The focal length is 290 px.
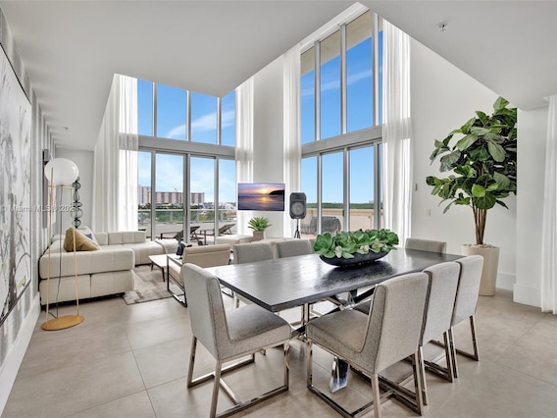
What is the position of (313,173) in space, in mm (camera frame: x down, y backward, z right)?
(-897, -7218, 860)

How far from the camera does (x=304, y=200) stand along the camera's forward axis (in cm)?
634

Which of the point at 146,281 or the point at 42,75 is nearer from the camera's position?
the point at 42,75

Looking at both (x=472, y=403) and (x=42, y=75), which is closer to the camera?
(x=472, y=403)

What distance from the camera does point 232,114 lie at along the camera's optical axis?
329 inches

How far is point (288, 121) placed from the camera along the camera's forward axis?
743cm

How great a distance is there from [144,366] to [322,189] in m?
5.53

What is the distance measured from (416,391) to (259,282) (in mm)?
1142

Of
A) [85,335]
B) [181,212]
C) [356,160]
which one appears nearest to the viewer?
[85,335]

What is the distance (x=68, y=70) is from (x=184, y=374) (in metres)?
2.81

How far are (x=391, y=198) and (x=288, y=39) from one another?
3.64 metres

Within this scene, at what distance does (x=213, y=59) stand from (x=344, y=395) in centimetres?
275

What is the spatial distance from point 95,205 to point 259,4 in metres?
6.15

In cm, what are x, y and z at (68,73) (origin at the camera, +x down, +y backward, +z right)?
(-127, -260, -196)

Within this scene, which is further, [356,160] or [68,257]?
[356,160]

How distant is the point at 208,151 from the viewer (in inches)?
305

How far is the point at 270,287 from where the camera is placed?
1.77m

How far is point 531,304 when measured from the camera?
11.7ft

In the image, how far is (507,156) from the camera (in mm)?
3942

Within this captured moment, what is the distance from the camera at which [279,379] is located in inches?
81.1

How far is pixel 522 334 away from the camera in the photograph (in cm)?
283

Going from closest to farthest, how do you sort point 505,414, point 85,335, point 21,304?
point 505,414 → point 21,304 → point 85,335

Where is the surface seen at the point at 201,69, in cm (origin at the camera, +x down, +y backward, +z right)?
(-129, -261, -71)
